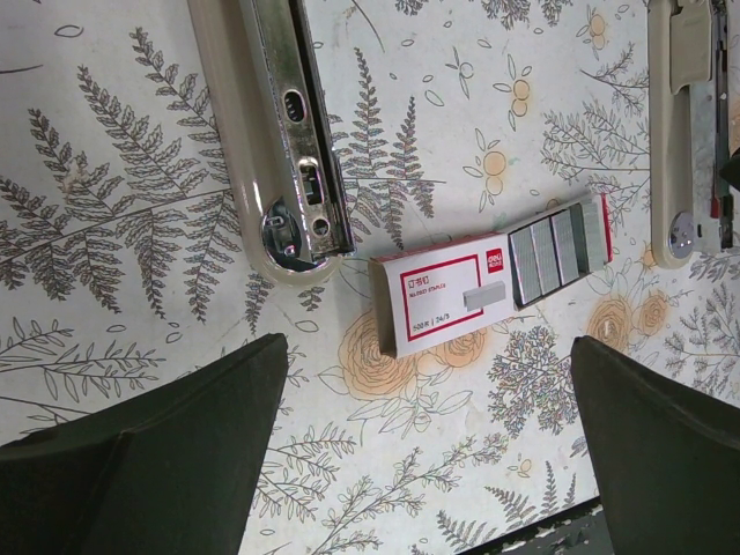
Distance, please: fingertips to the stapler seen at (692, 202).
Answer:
The gap from the gripper tips to the stapler seen at (692, 202) is around 21.3cm.
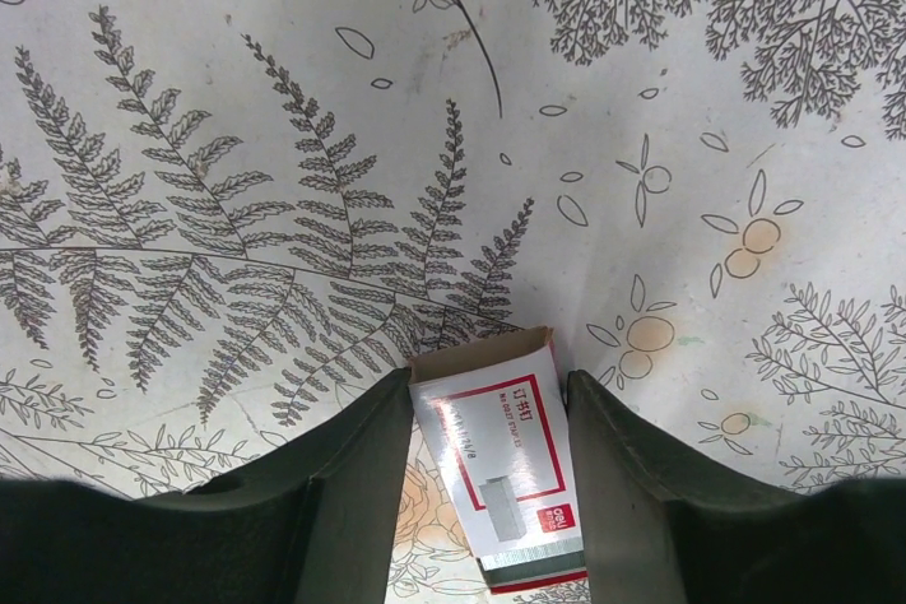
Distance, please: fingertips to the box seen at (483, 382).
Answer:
The gap from the gripper tips to the box seen at (483, 382) is around 1.1cm.
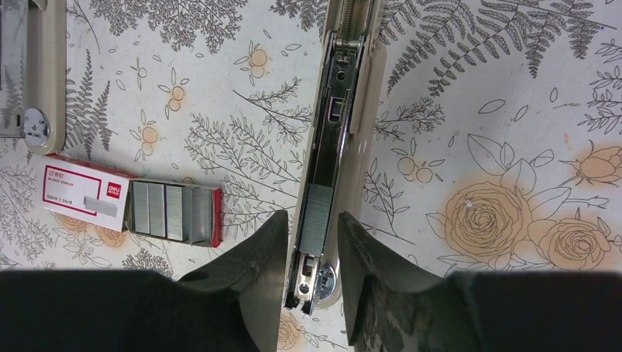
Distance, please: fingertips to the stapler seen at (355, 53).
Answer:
The gap from the gripper tips to the stapler seen at (355, 53) is around 7.8cm.
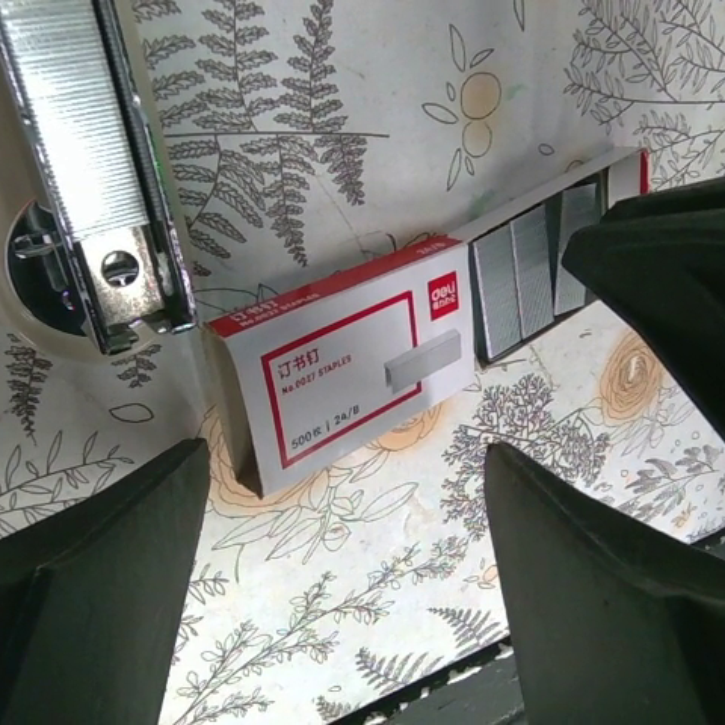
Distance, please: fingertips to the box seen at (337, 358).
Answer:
The gap from the gripper tips to the box seen at (337, 358) is around 2.4cm.
